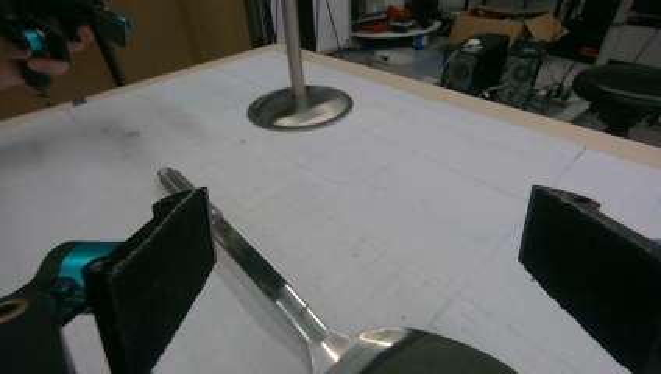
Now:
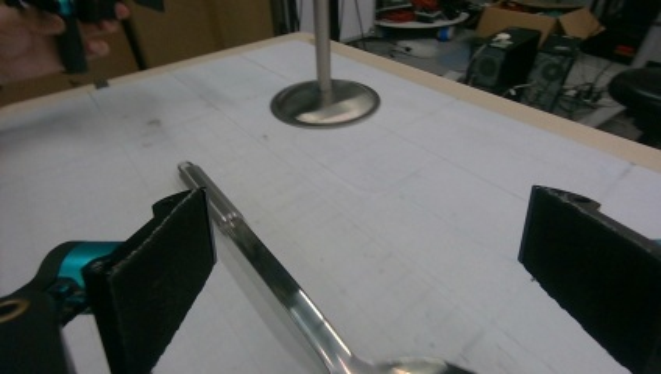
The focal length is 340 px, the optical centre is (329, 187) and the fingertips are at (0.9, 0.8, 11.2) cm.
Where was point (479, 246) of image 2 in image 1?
[446, 228]
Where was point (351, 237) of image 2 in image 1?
[326, 227]
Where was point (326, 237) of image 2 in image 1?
[303, 229]
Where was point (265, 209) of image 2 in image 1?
[244, 207]
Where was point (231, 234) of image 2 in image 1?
[214, 231]
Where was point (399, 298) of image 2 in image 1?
[372, 278]
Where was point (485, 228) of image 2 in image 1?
[452, 211]
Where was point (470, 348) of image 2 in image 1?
[438, 317]
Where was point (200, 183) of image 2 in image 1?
[180, 186]
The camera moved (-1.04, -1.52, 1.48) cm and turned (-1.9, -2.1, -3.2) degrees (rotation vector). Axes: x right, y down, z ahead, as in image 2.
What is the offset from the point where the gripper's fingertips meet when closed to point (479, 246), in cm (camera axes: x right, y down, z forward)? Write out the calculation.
In image 1: (446, 228)
Lens distortion: small
Corrected for the turn = (446, 228) rotated by (1.9, 2.1, 3.2) degrees = (457, 224)
Parallax in x = 457 - 479 = -22 px
Pixels from centre = 457 - 329 = 128 px
Depth = (focal length * move right - pixels from centre * move ahead) / parallax = (340 * (-1.04) - 128 * 1.48) / (-22) = (-353.6 - 189.44) / (-22) = -543.04 / (-22) = 24.7 cm
Right of the camera ≈ 11.0 cm
Down from the camera ≈ 4.4 cm
From the fingertips = (right, down, depth) - fingertips = (11.0, 4.4, 24.7) - (0.9, 0.8, 11.2) = (10.1, 3.6, 13.5) cm
Between the fingers? no
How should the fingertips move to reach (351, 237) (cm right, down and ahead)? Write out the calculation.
In image 1: (326, 227)
Lens distortion: small
Corrected for the turn = (326, 227) rotated by (1.9, 2.1, 3.2) degrees = (337, 216)
Parallax in y = 216 - 237 = -21 px
Pixels from centre = 216 - 187 = 29 px
Depth = (focal length * move down - pixels from centre * move ahead) / parallax = (340 * (-1.52) - 29 * 1.48) / (-21) = (-516.8 - 42.92) / (-21) = -559.72 / (-21) = 26.7 cm
Right of the camera = (x - centre x) * depth / focal length = (351 - 329) * 26.7 / 340 = 1.7 cm
Down from the camera = (y - centre y) * depth / focal length = (237 - 187) * 26.7 / 340 = 3.9 cm
From the fingertips = (right, down, depth) - fingertips = (1.7, 3.9, 26.7) - (0.9, 0.8, 11.2) = (0.8, 3.1, 15.5) cm
Between the fingers? no
